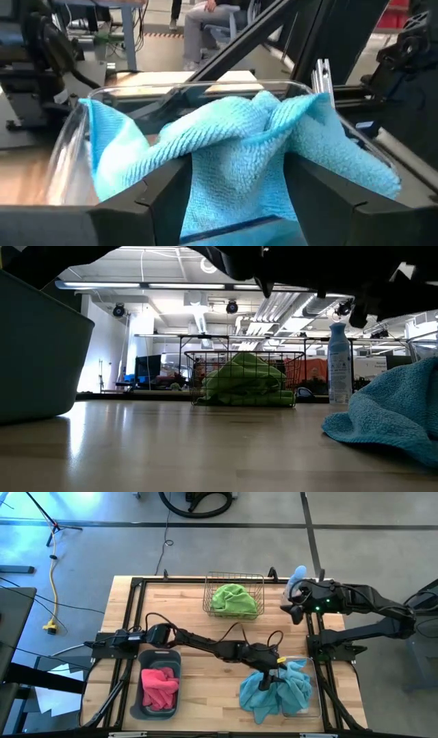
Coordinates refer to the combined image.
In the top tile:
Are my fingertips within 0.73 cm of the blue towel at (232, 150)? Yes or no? no
